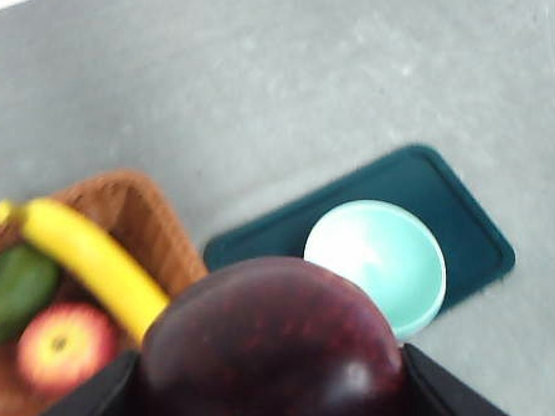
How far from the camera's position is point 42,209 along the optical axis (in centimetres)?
43.5

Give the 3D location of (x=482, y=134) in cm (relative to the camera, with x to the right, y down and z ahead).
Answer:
(22.1, -7.9, 61.5)

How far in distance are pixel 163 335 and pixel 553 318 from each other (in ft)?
1.682

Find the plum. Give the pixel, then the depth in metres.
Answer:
[272, 390], 0.094 metres

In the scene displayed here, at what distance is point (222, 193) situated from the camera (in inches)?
21.98

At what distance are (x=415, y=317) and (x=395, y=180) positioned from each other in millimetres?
163

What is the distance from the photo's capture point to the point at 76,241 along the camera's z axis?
0.445 meters

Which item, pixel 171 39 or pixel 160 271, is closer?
pixel 160 271

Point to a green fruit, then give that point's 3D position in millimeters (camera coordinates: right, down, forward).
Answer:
[15, 289], at (-202, 63, 434)

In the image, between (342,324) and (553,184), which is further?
(553,184)

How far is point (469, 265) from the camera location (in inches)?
21.42

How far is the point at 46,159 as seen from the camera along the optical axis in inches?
22.01

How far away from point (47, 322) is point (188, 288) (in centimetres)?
33.8

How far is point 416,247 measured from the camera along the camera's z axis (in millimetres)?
503

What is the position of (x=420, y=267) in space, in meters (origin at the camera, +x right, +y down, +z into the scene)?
(0.127, 0.053, 0.500)

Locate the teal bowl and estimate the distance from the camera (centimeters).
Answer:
[376, 258], 52.8 centimeters

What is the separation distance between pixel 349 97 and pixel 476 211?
0.182m

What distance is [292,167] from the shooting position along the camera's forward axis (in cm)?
57.9

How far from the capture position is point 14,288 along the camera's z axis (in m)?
0.434

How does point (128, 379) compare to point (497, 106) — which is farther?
point (497, 106)
